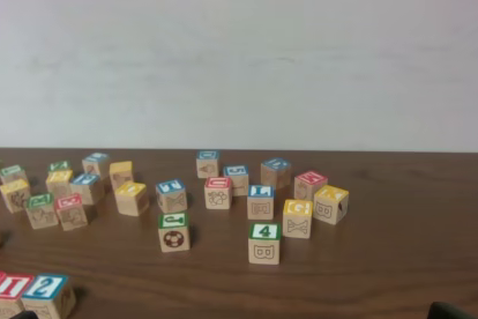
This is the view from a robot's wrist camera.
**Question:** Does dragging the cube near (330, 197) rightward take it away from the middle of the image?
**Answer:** Yes.

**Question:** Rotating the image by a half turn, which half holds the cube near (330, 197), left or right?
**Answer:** Left.

